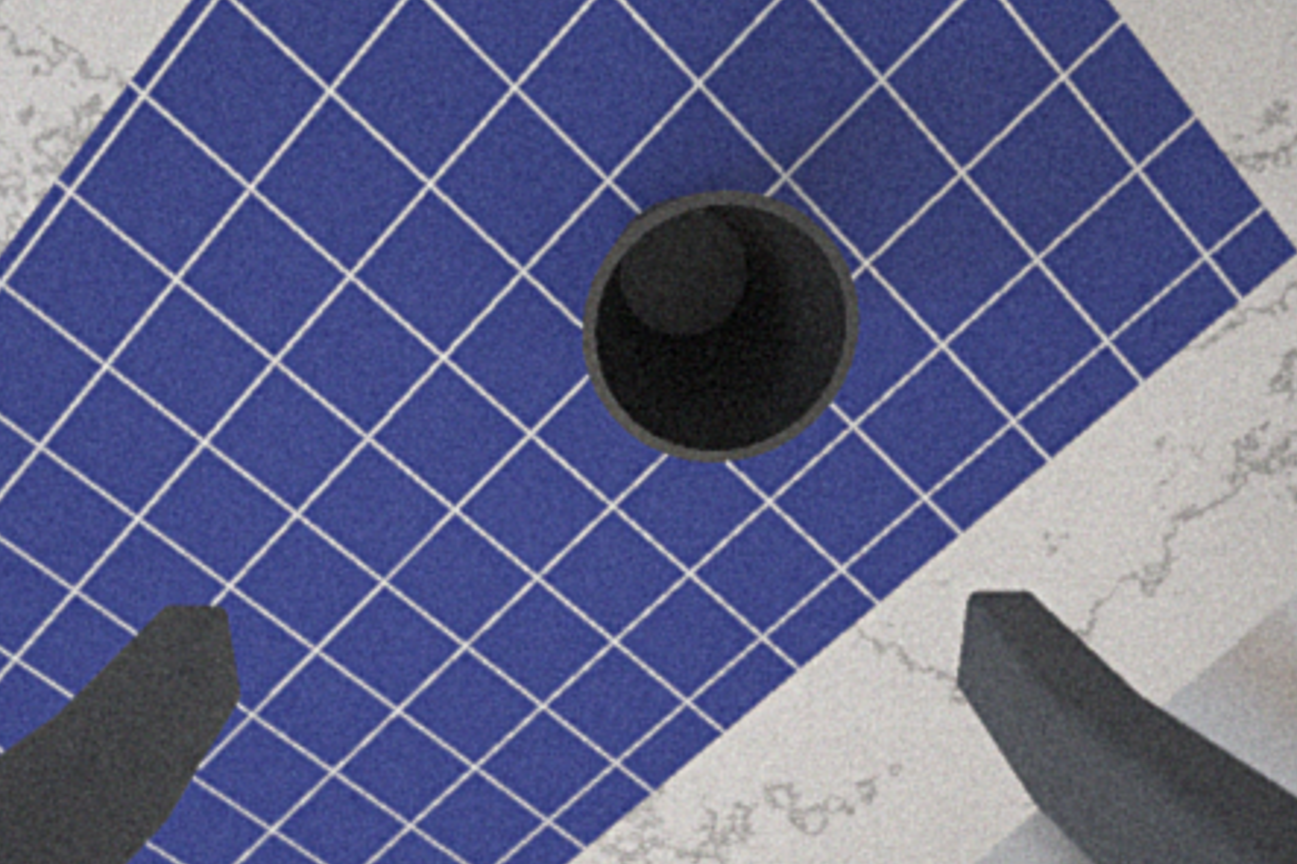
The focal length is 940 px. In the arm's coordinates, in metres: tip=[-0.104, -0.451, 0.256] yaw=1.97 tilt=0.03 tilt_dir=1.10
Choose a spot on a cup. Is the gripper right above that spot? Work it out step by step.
Cup: pixel (718, 326)
Where the gripper would land: (583, 340)
Gap right in the image ≈ 0.043 m
Gap up in the image ≈ 0.005 m
Image right, in the arm's axes = (cos(yaw), sin(yaw)) = (cos(1.97), sin(1.97)) = (-0.389, 0.921)
Image up, in the arm's axes = (-sin(yaw), cos(yaw)) = (-0.921, -0.389)
Move = gap right * image right + gap up * image up = 0.043 * (-0.389, 0.921) + 0.005 * (-0.921, -0.389) = (-0.021, 0.038) m
Target = tip + move = (-0.104, -0.451) + (-0.021, 0.038) = (-0.125, -0.413) m
Length of the move = sqrt((-0.021)^2 + 0.038^2) = 0.043 m
Lined up (within 0.02 m)? 0.043 >= 0.02, so no
